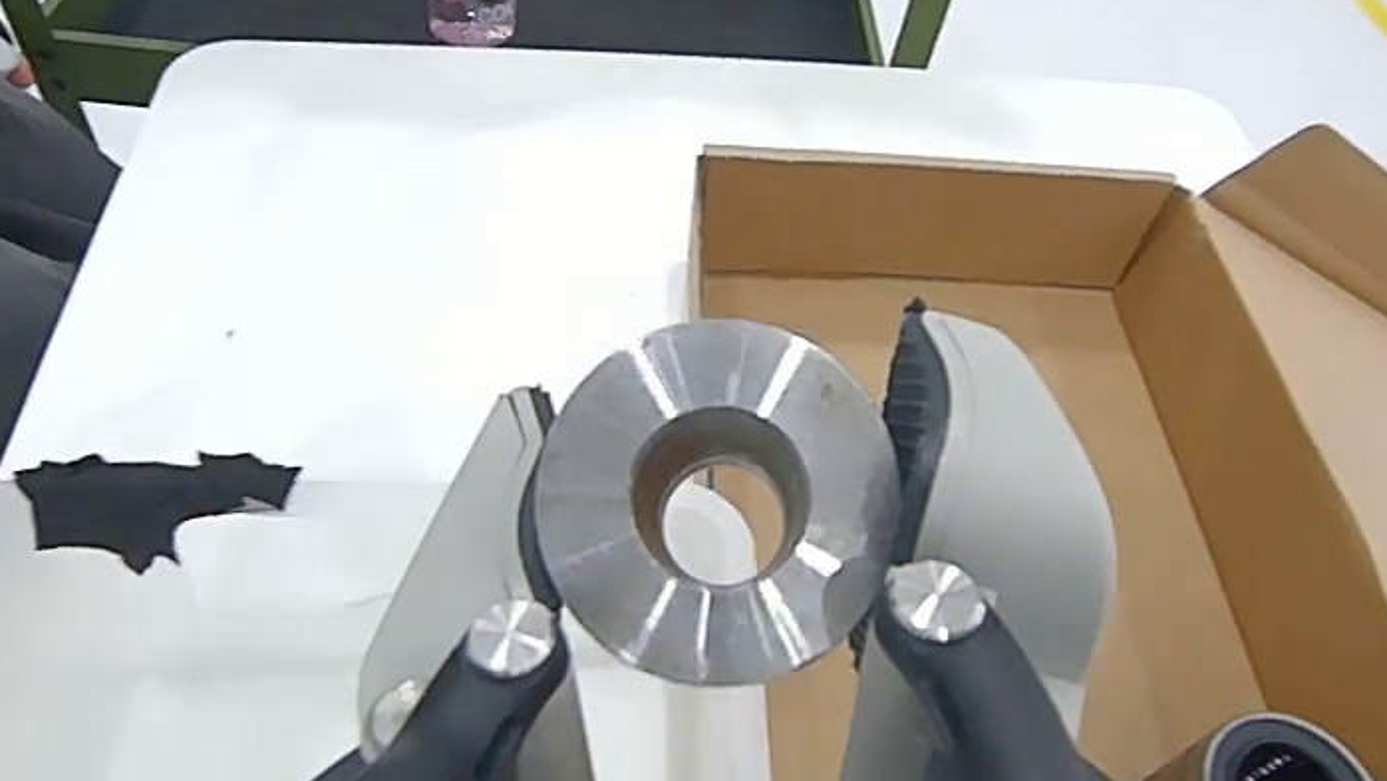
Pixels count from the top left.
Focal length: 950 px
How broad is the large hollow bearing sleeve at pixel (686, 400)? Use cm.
Looks like 4.1 centimeters.
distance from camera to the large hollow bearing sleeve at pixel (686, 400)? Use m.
It's about 0.111 meters away.
